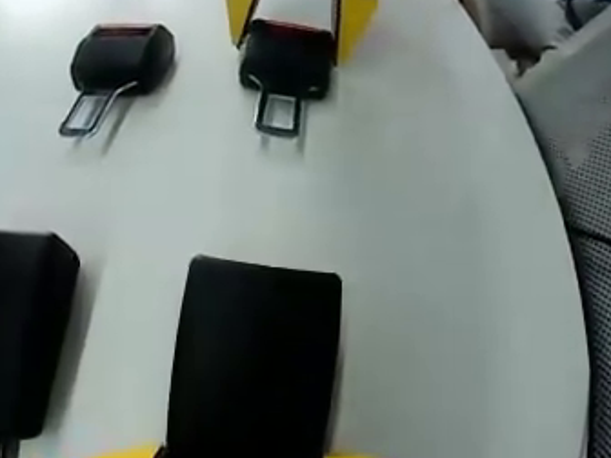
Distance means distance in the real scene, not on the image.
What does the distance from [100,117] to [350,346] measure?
157 millimetres

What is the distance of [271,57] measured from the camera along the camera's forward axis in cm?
18.9

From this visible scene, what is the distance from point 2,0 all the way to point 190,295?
1.192ft

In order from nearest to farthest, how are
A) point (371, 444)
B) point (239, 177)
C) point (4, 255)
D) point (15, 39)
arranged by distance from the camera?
point (4, 255)
point (371, 444)
point (239, 177)
point (15, 39)

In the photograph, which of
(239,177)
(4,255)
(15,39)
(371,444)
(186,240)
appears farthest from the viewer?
(15,39)

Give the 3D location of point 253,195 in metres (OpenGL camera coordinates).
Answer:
(-0.022, 0.015, -0.165)

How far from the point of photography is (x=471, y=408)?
0.138 metres

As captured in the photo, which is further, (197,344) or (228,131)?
(228,131)

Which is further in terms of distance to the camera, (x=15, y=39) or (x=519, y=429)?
(x=15, y=39)

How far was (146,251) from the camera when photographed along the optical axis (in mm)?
142

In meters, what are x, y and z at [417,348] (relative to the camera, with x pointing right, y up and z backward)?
(0.047, -0.046, -0.146)

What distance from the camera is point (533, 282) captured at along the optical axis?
0.176m

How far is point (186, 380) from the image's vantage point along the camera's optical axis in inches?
4.06

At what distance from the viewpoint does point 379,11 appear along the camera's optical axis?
0.277 meters

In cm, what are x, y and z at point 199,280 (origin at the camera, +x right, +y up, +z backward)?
(-3.3, -1.6, -11.5)

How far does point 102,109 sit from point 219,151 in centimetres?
6.5

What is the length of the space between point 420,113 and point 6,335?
230 mm

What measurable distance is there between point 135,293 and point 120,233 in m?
0.028

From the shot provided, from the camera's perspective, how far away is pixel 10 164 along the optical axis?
150mm

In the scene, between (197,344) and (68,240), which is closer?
(197,344)

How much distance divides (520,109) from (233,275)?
256 millimetres

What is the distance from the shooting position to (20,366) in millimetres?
90

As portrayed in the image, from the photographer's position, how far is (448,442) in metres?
0.129
